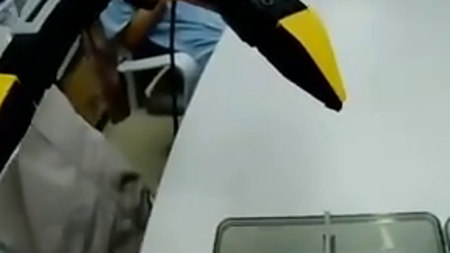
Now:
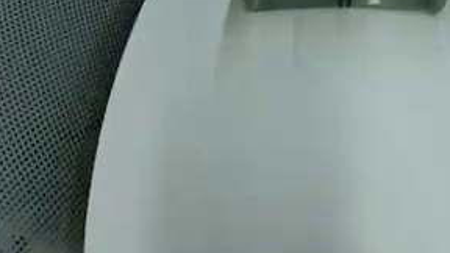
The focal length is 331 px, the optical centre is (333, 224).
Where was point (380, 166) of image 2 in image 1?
out of view
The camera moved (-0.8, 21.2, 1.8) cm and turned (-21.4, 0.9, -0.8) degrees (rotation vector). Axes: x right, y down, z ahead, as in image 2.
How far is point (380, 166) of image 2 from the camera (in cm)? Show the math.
Same point in image 1: out of view, so can't triangulate
Depth ≈ 13.7 cm
